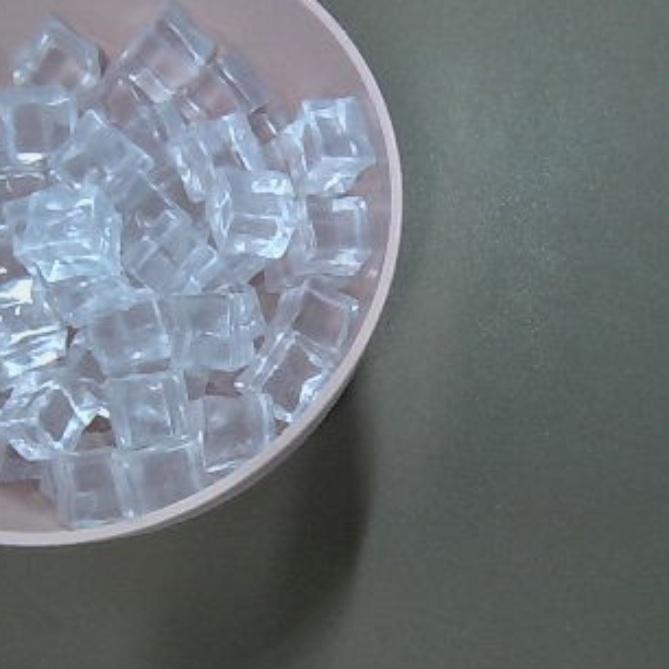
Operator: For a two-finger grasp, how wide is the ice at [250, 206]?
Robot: 30 millimeters
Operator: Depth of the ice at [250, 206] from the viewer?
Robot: 332 millimeters
